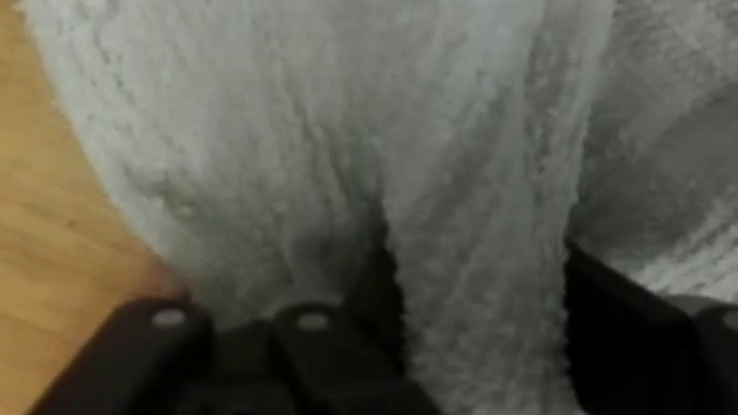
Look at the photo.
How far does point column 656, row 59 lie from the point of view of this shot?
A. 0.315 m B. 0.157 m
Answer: B. 0.157 m
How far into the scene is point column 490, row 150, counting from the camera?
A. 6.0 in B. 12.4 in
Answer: A. 6.0 in
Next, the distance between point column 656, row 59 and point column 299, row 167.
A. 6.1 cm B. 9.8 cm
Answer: A. 6.1 cm
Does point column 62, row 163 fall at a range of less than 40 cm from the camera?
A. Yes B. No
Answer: A. Yes
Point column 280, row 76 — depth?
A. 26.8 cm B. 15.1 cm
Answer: B. 15.1 cm
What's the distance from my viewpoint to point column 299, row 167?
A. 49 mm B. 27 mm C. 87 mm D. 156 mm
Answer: D. 156 mm
